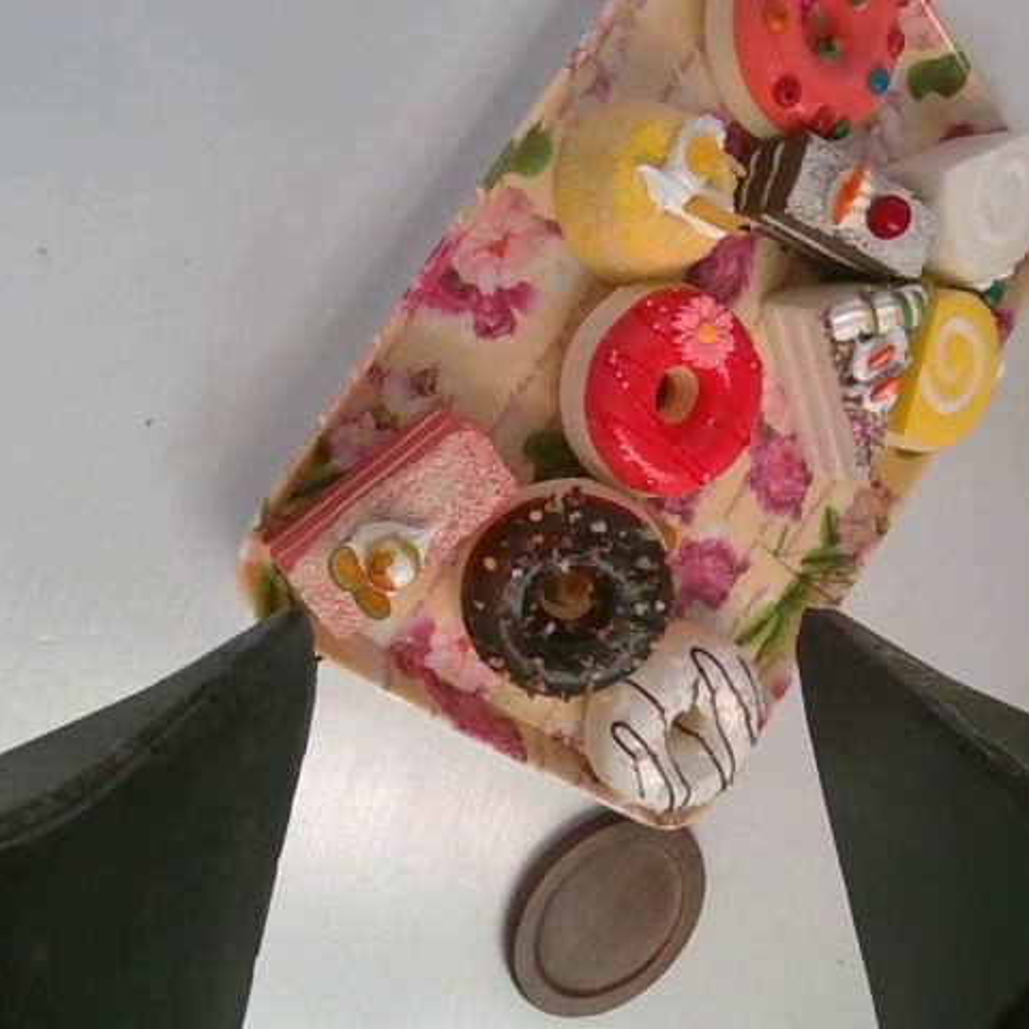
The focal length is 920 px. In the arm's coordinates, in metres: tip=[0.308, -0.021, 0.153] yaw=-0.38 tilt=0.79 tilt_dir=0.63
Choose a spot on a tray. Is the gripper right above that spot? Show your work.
Tray: pixel (459, 704)
Spot straight below the gripper: (361, 497)
Gap right in the picture ≈ 0.037 m
Gap up in the picture ≈ -0.079 m
Picture right, in the arm's axes = (cos(yaw), sin(yaw)) = (cos(-0.38), sin(-0.38)) = (0.929, -0.371)
Picture up, in the arm's axes = (-sin(yaw), cos(yaw)) = (0.371, 0.929)
Move = gap right * picture right + gap up * picture up = 0.037 * (0.929, -0.371) + (-0.079) * (0.371, 0.929) = (0.005, -0.087) m
New position = tip + move = (0.308, -0.021) + (0.005, -0.087) = (0.313, -0.108) m
Distance to move = sqrt(0.005^2 + (-0.087)^2) = 0.087 m
Lined up (within 0.02 m)? 0.087 >= 0.02, so no
